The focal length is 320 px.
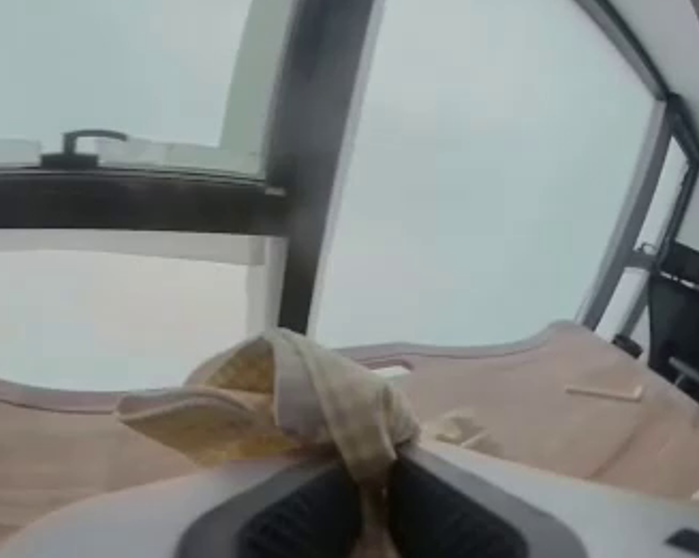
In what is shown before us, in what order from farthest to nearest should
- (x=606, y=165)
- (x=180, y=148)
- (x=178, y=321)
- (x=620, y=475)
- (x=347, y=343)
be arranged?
(x=606, y=165), (x=347, y=343), (x=178, y=321), (x=180, y=148), (x=620, y=475)

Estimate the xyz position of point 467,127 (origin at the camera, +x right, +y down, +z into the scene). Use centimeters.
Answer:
(31.1, -41.1, 78.6)

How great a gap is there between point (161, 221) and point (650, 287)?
1.83 metres

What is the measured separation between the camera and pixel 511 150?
876mm

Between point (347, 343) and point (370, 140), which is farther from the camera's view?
point (347, 343)

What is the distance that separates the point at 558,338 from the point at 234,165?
832 mm

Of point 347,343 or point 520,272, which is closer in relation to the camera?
point 347,343

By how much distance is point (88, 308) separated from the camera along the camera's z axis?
23.61 inches

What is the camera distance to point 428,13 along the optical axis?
2.020 feet

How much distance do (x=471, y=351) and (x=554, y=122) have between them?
2.842 ft

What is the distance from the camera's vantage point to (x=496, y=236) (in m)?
1.00

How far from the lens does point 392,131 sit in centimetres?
71.9

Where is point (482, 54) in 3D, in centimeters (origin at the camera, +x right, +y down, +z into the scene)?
(33.9, -59.5, 70.7)

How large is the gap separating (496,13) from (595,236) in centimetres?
111.4

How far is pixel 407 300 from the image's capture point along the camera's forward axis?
96.7cm

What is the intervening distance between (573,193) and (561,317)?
0.68 m

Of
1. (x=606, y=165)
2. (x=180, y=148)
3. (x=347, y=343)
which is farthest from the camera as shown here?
(x=606, y=165)

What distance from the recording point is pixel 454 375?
489 millimetres

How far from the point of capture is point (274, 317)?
0.70 meters

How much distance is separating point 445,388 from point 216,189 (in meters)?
0.53

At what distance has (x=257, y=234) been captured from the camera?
2.068 feet

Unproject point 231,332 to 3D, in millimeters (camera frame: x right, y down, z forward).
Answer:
(-289, 130, 763)
